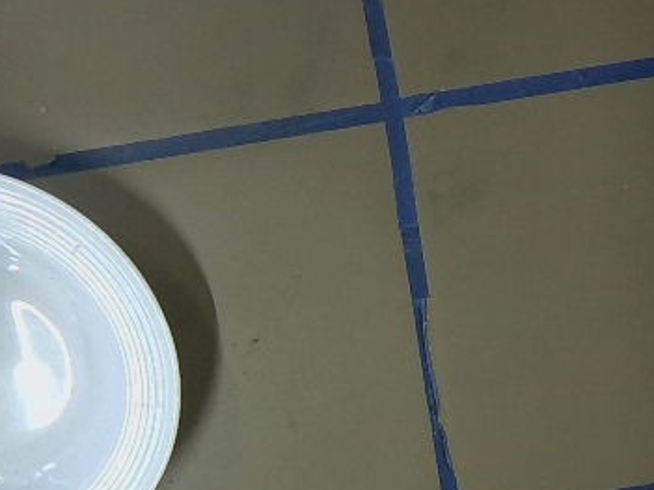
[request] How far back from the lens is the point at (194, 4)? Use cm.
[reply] 45.4
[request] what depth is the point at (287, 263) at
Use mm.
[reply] 473
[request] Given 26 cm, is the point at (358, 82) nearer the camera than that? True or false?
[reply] False
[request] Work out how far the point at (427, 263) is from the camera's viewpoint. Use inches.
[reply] 18.4
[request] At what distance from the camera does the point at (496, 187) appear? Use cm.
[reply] 46.0
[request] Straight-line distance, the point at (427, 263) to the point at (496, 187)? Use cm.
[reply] 5.5
